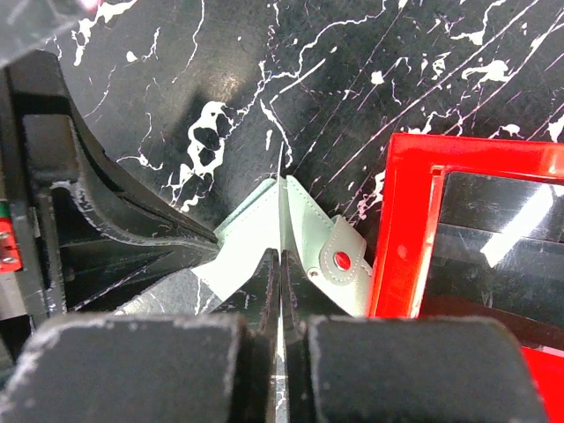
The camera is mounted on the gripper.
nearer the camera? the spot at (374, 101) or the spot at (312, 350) spot at (312, 350)
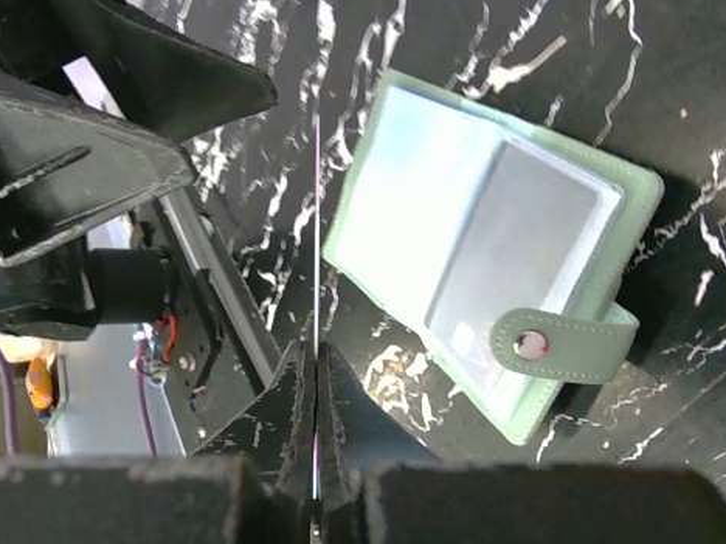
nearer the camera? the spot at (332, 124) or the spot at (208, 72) spot at (208, 72)
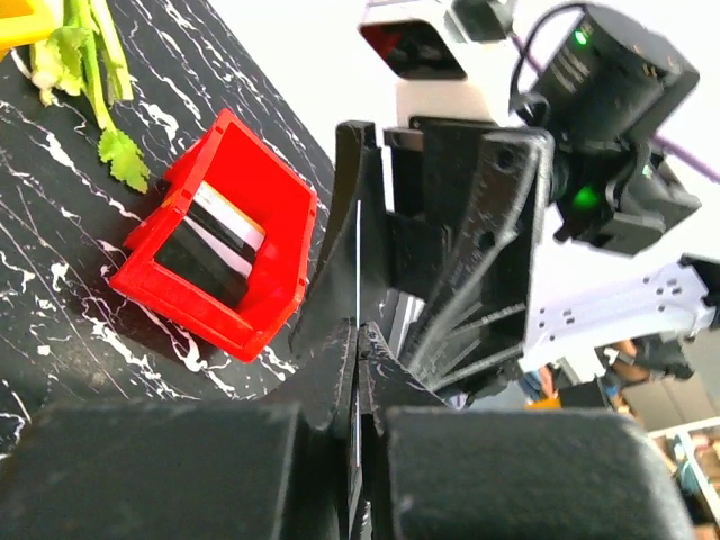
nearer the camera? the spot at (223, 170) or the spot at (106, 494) spot at (106, 494)
